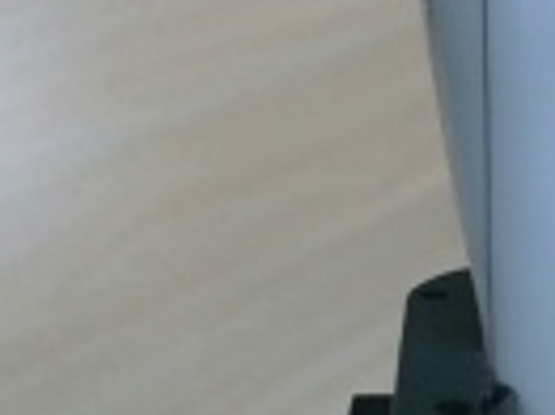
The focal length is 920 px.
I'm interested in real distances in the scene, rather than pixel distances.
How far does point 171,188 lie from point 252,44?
0.079 m

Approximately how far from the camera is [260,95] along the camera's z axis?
36.2cm

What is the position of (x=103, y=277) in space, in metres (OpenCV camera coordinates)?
(-0.053, 0.023, 0.312)

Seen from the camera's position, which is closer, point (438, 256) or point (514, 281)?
point (514, 281)

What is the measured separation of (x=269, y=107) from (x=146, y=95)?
46 mm

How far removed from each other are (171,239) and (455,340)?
23.8 cm

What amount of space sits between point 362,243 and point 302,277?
2.4cm

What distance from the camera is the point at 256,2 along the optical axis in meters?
0.398

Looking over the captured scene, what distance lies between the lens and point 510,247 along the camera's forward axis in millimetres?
80

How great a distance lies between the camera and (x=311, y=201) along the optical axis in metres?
0.326

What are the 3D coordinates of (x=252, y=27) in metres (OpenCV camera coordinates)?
(-0.008, -0.072, 0.388)

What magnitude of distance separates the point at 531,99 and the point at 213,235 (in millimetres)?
248

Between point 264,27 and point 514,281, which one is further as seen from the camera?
point 264,27

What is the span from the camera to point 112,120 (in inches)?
14.10

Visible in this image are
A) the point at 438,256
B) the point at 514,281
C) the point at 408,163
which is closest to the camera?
the point at 514,281

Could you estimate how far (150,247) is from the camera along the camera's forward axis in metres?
0.319

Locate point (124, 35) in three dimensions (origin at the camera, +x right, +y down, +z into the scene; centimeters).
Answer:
(-5.7, -6.7, 38.9)

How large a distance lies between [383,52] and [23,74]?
0.136 meters

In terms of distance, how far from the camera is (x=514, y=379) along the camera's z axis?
0.081 meters

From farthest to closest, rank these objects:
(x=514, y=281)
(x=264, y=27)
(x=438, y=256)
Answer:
(x=264, y=27)
(x=438, y=256)
(x=514, y=281)

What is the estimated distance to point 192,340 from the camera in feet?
0.962

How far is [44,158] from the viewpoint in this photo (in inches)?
13.70
